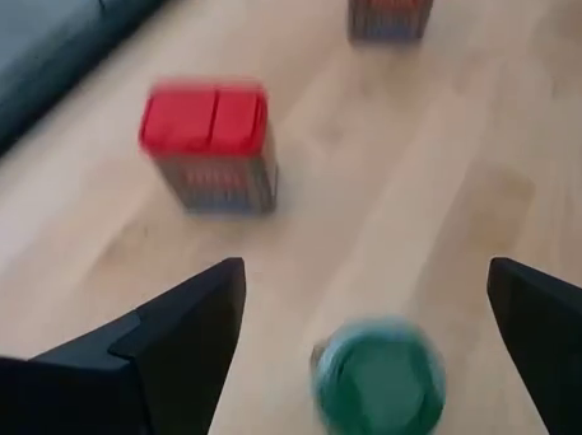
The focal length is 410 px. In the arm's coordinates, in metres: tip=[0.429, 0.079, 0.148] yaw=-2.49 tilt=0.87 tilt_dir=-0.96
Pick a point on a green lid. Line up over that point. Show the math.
Green lid: at (378, 377)
Spot straight below the gripper: (350, 323)
Offset right in the picture ≈ 0.009 m
Offset up in the picture ≈ -0.018 m
Picture right, in the arm's axes = (cos(yaw), sin(yaw)) = (cos(-2.49), sin(-2.49)) = (-0.795, -0.606)
Picture up, in the arm's axes = (-sin(yaw), cos(yaw)) = (0.606, -0.795)
Move = offset right × picture right + offset up × picture up = 0.009 × (-0.795, -0.606) + (-0.018) × (0.606, -0.795) = (-0.018, 0.009) m
Target = tip + move = (0.429, 0.079) + (-0.018, 0.009) = (0.411, 0.088) m
Length of the move = √((-0.018)² + 0.009²) = 0.02012 m
Already lined up (within 0.02 m)? 0.02012 ≥ 0.02, so no
